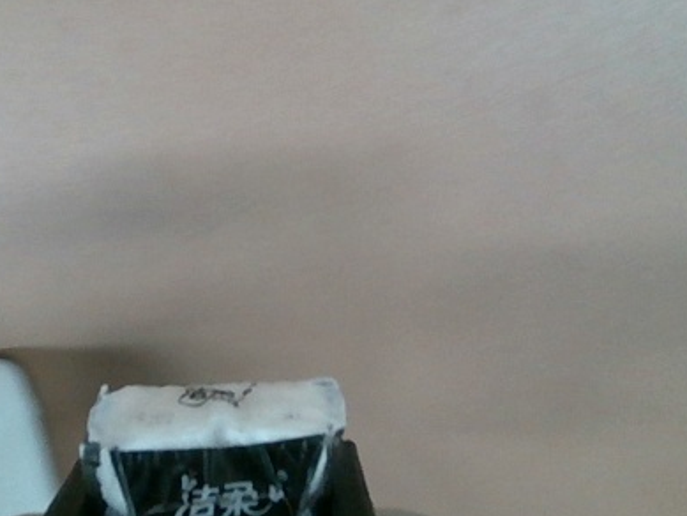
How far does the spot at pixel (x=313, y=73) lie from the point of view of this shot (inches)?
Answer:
approximately 10.2 in
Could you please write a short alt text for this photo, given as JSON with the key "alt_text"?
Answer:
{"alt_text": "A black and white packet with pale Chinese characters at the bottom of the view, against a plain beige surface."}
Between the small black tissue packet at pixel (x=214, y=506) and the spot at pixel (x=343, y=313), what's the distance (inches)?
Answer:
approximately 6.2 in
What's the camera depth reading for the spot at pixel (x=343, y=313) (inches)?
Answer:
approximately 11.1 in
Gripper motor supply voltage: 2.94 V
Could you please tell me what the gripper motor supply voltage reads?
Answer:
2.94 V
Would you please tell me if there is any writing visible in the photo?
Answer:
Yes, there is some writing visible near the bottom of the photo.
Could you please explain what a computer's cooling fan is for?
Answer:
It moves air through the computer to carry heat away from its parts.
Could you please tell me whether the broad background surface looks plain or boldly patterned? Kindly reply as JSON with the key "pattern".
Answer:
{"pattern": "plain"}
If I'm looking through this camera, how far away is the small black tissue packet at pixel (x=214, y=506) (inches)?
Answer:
approximately 5.1 in
